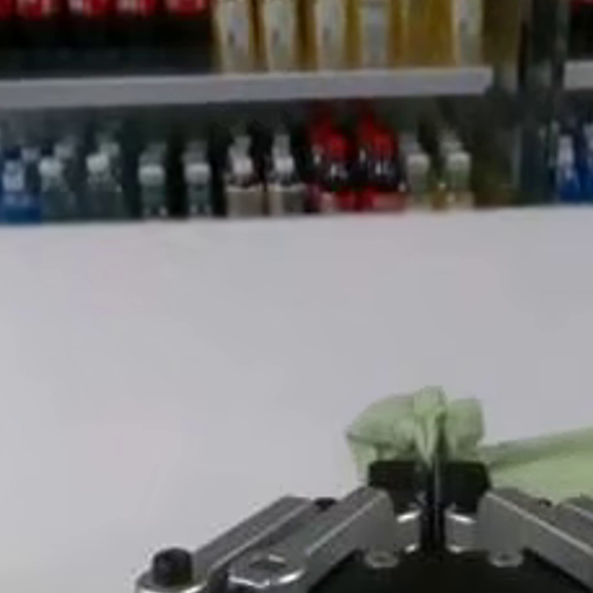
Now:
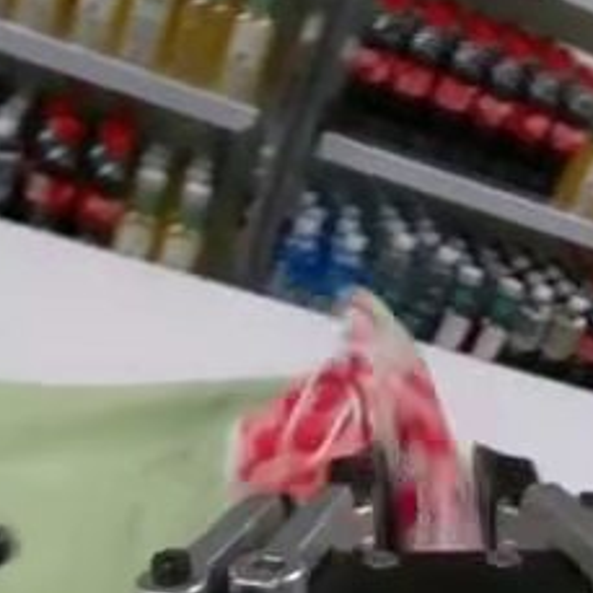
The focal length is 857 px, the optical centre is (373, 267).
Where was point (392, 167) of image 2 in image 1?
out of view
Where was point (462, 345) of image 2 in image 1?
out of view
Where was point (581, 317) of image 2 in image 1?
out of view
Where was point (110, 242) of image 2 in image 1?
hidden
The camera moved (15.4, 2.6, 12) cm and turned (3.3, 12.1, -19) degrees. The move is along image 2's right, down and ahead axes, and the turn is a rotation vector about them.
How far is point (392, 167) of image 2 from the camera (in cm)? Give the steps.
Match in image 1: out of view, so can't triangulate
Depth by eye ~ 131.9 cm
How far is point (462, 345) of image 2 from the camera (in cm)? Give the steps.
Match in image 1: out of view, so can't triangulate
Depth by eye ~ 150.0 cm
